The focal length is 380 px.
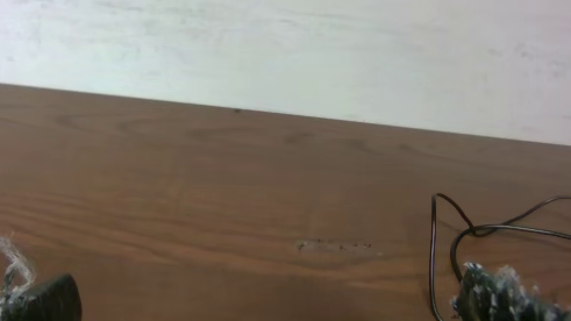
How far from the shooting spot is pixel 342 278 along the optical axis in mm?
323

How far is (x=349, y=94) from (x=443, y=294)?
1.118 ft

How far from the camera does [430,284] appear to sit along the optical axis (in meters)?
0.328

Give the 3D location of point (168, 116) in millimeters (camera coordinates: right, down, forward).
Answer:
(-175, -65, 554)

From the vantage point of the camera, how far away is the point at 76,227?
1.102ft

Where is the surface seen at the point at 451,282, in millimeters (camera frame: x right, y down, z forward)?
(145, 107, 335)

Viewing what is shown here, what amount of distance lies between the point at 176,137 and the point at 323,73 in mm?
236

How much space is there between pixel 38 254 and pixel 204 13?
1.248ft

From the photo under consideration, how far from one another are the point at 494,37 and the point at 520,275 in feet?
1.117

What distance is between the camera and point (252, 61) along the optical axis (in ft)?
1.852

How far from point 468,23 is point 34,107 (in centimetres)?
62.8

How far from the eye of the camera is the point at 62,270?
0.290 m

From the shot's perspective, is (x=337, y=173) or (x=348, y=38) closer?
(x=337, y=173)

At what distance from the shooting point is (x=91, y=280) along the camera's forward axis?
0.286 m

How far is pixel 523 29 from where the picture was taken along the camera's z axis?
0.538m

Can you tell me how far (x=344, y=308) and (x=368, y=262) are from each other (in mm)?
61

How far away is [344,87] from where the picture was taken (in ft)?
1.903

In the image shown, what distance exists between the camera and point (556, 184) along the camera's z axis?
0.510 metres

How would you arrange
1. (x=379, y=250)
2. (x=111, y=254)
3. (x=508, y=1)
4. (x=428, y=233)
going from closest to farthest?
(x=111, y=254) → (x=379, y=250) → (x=428, y=233) → (x=508, y=1)

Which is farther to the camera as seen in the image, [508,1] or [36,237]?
[508,1]

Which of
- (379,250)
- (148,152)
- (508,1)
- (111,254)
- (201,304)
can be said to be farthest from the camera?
(508,1)

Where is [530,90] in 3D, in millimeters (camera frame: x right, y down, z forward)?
(358, -102, 577)

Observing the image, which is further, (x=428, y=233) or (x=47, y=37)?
(x=47, y=37)
